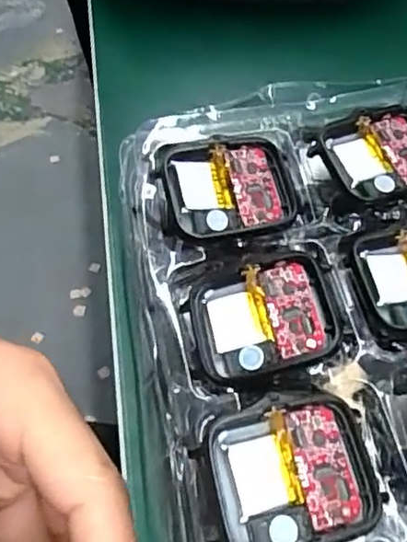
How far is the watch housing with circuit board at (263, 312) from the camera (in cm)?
19.1
